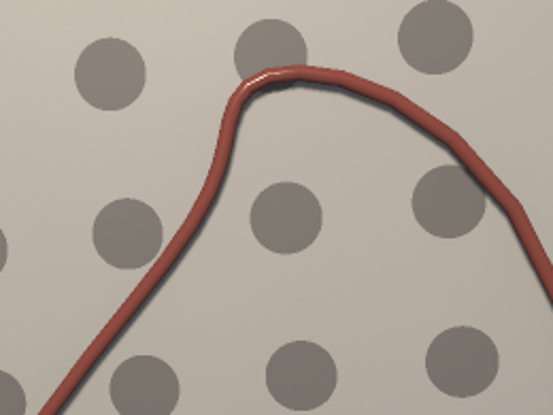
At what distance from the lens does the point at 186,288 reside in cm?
15.1

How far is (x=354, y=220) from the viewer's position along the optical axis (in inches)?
6.02

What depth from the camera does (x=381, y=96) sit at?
15.0cm

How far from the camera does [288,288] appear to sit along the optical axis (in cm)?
15.2

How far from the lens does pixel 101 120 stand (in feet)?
0.490

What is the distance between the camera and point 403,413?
15.4cm
